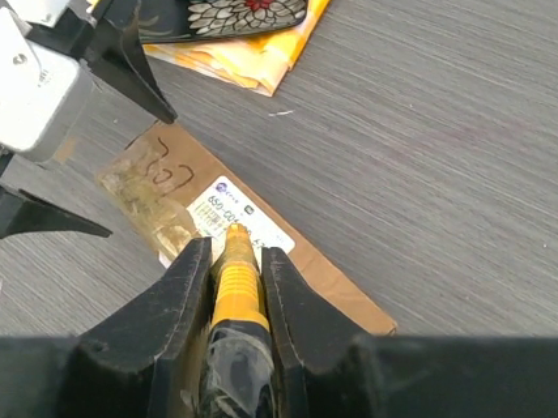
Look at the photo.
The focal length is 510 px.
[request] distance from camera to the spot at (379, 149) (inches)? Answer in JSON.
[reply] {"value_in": 17.2}
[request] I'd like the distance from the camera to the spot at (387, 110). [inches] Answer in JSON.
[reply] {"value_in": 17.7}
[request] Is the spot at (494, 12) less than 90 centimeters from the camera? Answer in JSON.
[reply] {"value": true}
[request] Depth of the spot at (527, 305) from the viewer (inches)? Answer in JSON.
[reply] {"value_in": 14.8}
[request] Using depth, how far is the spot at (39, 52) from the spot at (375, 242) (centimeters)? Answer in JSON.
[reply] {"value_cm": 28.8}
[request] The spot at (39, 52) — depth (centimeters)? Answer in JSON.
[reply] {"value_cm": 18.6}
